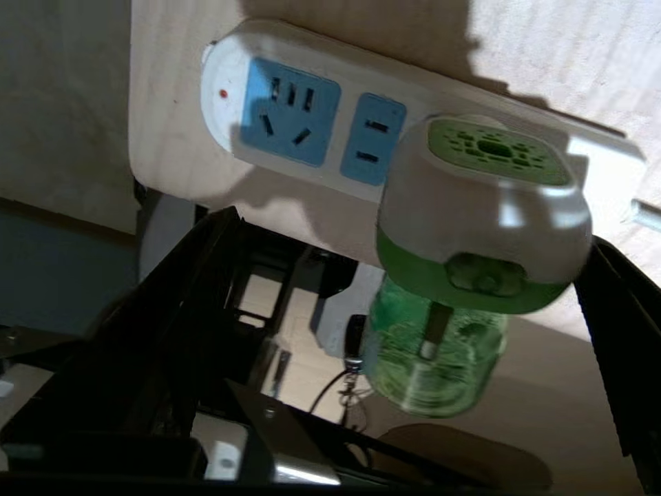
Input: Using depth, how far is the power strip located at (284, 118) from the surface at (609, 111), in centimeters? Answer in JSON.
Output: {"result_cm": 13.1}
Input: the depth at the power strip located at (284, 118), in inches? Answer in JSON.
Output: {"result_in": 6.7}
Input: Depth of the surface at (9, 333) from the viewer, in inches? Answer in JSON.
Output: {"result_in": 15.9}
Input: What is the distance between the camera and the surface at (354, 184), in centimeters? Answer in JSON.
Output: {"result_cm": 17.9}
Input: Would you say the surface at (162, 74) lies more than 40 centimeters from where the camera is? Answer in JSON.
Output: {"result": false}
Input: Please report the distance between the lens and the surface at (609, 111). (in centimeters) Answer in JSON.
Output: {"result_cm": 17.2}
